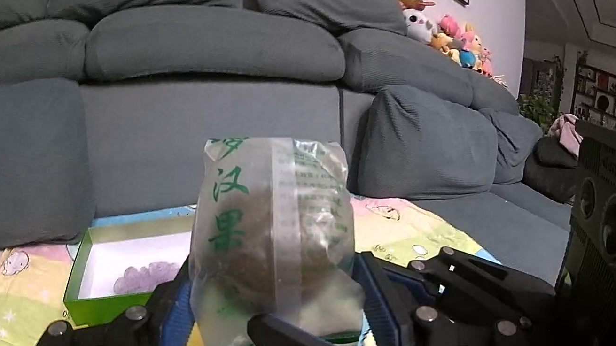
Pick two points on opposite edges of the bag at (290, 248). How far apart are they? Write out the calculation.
Actual size ≈ 6.1 cm
Edge pixels: (188, 260), (354, 242)
Apparent size = √((354 − 188)² + (260 − 242)²) = 167 px
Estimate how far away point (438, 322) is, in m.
0.07
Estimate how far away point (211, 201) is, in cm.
9.9
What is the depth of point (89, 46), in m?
0.48
